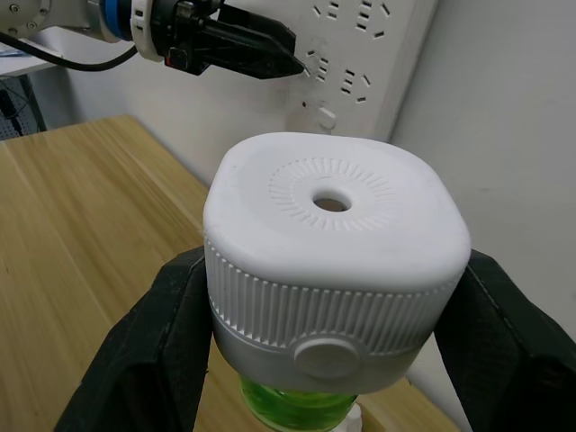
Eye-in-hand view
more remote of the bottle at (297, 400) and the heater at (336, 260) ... bottle
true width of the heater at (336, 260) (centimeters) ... 5
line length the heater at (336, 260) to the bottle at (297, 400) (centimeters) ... 5
